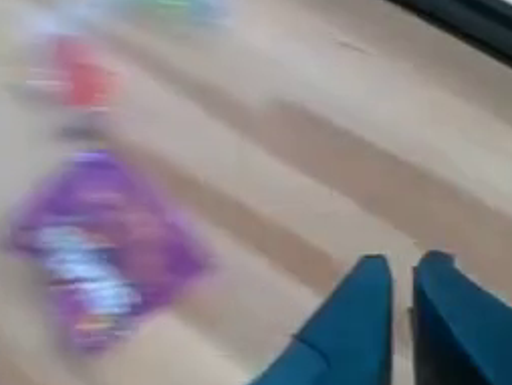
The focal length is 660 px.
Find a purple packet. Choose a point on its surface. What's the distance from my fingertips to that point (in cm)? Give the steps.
Where the fingertips would meet: at (404, 283), depth ≈ 10.9 cm
Purple packet: at (115, 250), depth ≈ 30.9 cm
Forward = object depth - fingertip depth = 30.9 - 10.9 = 20.0 cm
Right of the fingertips ≈ -11.6 cm
Down from the fingertips ≈ 1.9 cm
Straight-line distance = √(forward² + right² + down²) = √(20.0² + (-11.6)² + 1.9²) = 23.2 cm
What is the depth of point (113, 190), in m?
0.317
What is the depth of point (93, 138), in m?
0.326
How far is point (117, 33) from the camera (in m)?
0.340
